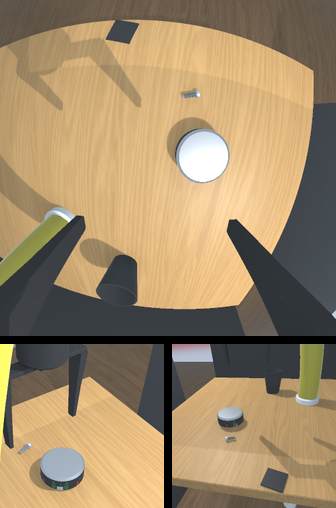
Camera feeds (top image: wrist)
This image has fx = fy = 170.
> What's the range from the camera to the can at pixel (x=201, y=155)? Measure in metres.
0.252
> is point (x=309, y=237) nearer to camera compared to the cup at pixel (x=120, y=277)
nope
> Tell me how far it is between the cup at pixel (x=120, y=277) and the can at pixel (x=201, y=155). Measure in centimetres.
26.0
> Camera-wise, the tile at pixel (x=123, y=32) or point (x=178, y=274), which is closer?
tile at pixel (x=123, y=32)
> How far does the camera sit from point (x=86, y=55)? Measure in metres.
0.237
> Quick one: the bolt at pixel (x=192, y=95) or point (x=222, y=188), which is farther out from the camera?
point (x=222, y=188)
